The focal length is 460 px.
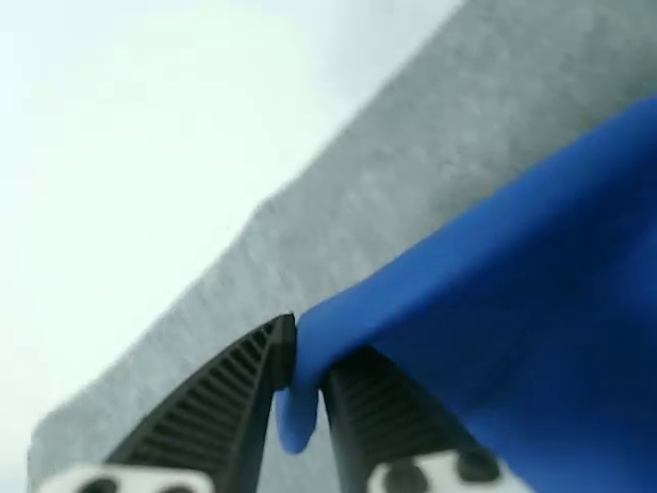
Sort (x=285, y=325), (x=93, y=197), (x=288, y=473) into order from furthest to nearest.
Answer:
1. (x=93, y=197)
2. (x=288, y=473)
3. (x=285, y=325)

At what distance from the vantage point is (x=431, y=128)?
0.951 feet

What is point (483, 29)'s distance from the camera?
288 mm

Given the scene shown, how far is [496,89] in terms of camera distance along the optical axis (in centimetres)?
27.0

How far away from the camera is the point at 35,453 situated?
48.0cm

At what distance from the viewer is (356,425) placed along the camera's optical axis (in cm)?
9.1

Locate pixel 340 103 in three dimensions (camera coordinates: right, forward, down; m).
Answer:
(0.009, 0.333, -0.102)

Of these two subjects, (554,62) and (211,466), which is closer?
(211,466)

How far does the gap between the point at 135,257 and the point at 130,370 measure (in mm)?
102

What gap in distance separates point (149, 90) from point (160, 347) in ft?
0.68

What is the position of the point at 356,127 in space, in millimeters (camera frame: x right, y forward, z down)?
(20, 329, -84)

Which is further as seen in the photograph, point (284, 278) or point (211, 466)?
point (284, 278)

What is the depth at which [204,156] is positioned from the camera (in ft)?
1.19

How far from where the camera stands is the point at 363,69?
325 mm

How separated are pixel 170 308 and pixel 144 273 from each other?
0.132 ft

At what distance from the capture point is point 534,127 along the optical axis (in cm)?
24.9

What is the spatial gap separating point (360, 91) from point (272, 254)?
133 mm
